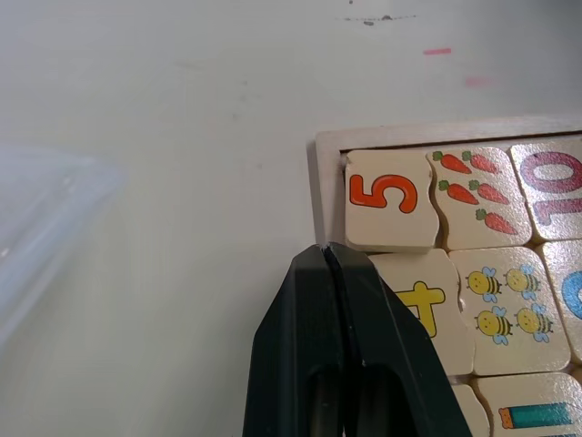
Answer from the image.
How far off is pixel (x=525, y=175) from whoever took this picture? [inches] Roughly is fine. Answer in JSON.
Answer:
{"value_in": 5}
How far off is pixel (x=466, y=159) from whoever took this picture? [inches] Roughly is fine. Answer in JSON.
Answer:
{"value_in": 5}
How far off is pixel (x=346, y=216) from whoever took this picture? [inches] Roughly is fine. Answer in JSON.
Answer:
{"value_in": 5}
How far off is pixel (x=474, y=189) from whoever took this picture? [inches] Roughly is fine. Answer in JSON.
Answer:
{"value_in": 5}
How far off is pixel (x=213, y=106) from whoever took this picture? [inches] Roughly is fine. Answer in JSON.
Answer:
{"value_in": 6}
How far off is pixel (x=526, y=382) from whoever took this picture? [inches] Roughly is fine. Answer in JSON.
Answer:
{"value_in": 4}
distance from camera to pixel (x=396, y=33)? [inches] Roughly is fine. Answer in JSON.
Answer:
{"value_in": 6}
